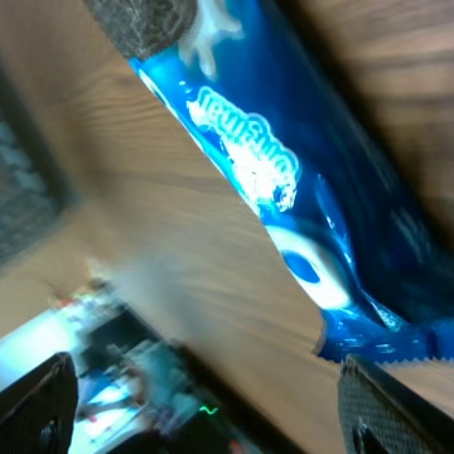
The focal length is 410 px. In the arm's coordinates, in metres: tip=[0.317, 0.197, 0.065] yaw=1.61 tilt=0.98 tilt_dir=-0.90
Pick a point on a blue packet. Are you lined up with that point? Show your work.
Blue packet: at (213, 51)
Spot straight below the gripper: (321, 277)
Error right in the image ≈ -0.056 m
Error up in the image ≈ 0.036 m
Image right, in the arm's axes = (cos(yaw), sin(yaw)) = (cos(1.61), sin(1.61)) = (-0.039, 0.999)
Image up, in the arm's axes = (-sin(yaw), cos(yaw)) = (-0.999, -0.039)
Move = error right * image right + error up * image up = -0.056 * (-0.039, 0.999) + 0.036 * (-0.999, -0.039) = (-0.034, -0.057) m
Target = tip + move = (0.317, 0.197) + (-0.034, -0.057) = (0.283, 0.140) m
Distance to move = sqrt((-0.034)^2 + (-0.057)^2) = 0.066 m
Lined up (within 0.02 m)? 0.066 >= 0.02, so no
